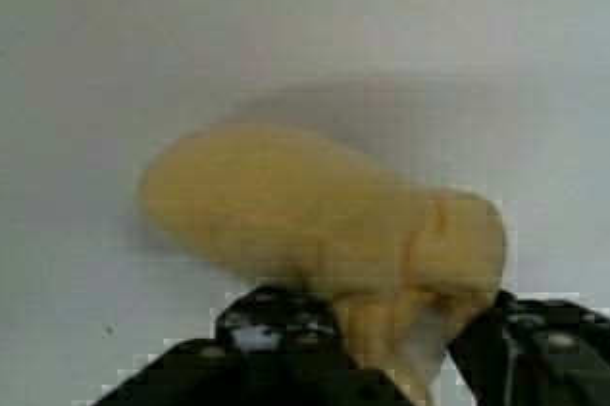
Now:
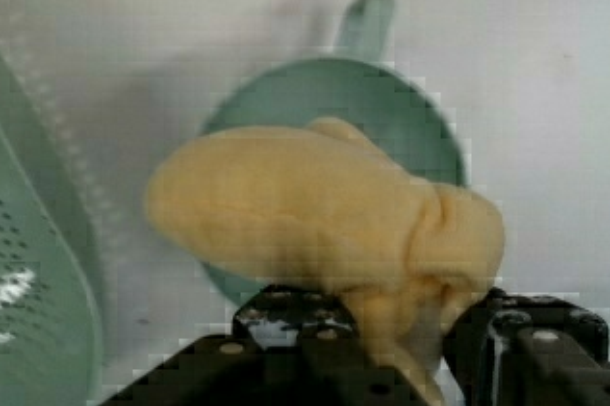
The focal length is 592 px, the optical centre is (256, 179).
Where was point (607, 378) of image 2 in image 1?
on the gripper
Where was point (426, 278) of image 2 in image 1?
moved
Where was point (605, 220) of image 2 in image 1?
out of view
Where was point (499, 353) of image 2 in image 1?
on the gripper
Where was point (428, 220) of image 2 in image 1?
moved
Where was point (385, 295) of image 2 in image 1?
moved
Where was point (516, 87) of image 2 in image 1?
out of view
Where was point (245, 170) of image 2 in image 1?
moved
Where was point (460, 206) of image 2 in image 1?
moved
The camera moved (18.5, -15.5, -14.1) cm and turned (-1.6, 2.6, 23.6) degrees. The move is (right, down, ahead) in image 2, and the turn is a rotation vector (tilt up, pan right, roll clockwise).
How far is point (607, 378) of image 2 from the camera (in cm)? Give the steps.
Same point in image 1: it moves with the camera, so can't triangulate
Estimated depth ≈ 9.1 cm
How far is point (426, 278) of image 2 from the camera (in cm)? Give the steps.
Same point in image 1: it moved, so can't triangulate
Estimated depth ≈ 13.2 cm
